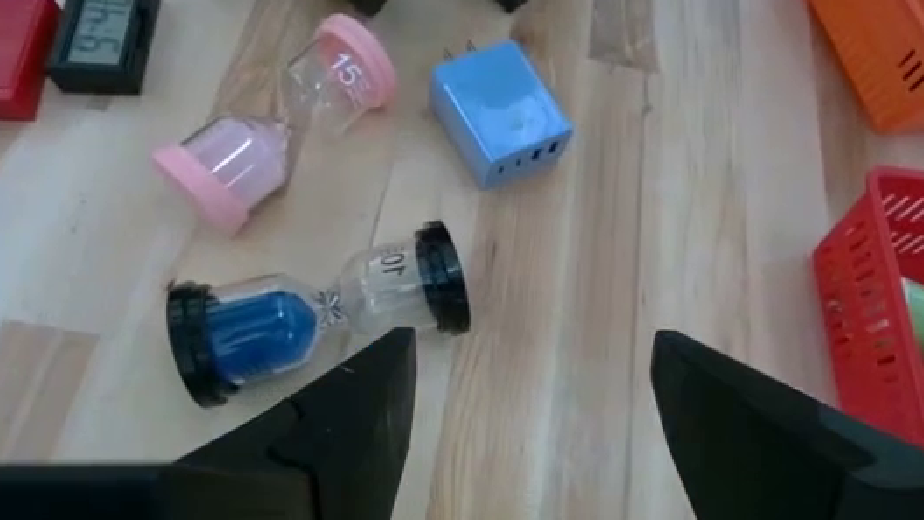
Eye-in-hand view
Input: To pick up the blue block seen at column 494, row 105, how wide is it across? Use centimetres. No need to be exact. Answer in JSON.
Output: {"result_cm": 5}
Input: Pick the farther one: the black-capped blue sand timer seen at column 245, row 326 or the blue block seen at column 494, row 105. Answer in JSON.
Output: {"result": "blue block"}
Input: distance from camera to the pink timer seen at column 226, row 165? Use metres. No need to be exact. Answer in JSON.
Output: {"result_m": 0.22}
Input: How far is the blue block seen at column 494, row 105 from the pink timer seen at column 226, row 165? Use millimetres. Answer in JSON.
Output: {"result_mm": 115}
